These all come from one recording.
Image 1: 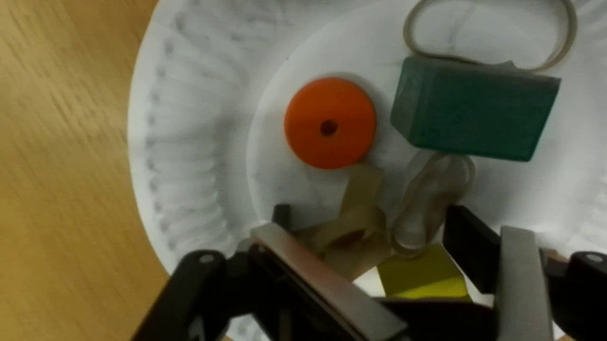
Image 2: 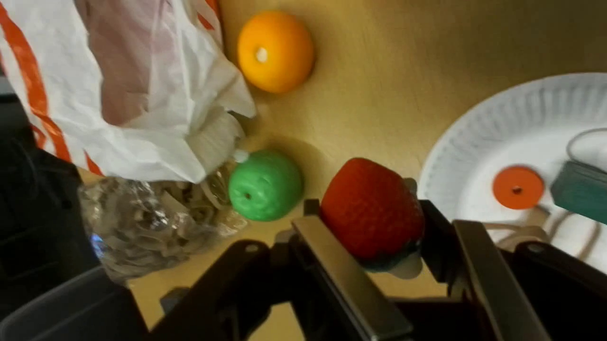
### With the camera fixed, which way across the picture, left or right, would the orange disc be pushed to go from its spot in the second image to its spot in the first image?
Left.

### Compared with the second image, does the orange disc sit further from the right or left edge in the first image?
Right.

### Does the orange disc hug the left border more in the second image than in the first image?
No.

